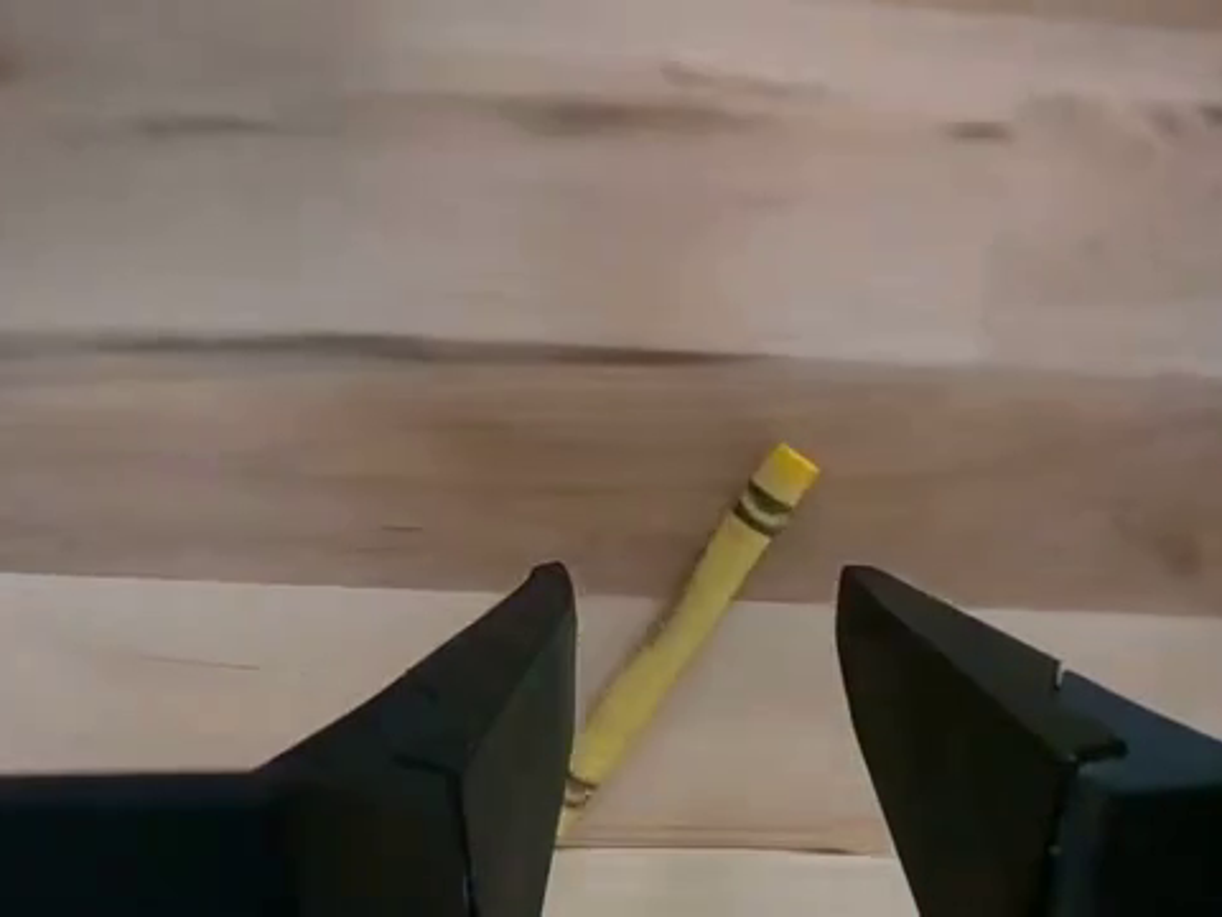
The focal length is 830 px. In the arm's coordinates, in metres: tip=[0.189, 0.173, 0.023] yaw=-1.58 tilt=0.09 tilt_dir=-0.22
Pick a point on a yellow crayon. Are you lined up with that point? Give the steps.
Yellow crayon: pixel (775, 487)
Spot straight below the gripper: (700, 511)
Offset right in the image ≈ 0.013 m
Offset up in the image ≈ 0.004 m
Image right, in the arm's axes = (cos(yaw), sin(yaw)) = (cos(-1.58), sin(-1.58)) = (-0.009, -1.000)
Image up, in the arm's axes = (-sin(yaw), cos(yaw)) = (1.000, -0.009)
Move = offset right · image right + offset up · image up = 0.013 · (-0.009, -1.000) + 0.004 · (1.000, -0.009) = (0.004, -0.013) m
Goal = tip + move = (0.189, 0.173) + (0.004, -0.013) = (0.193, 0.160) m
Distance to move = √(0.004² + (-0.013)²) = 0.014 m
Lined up (within 0.02 m)? 0.014 < 0.02, so yes
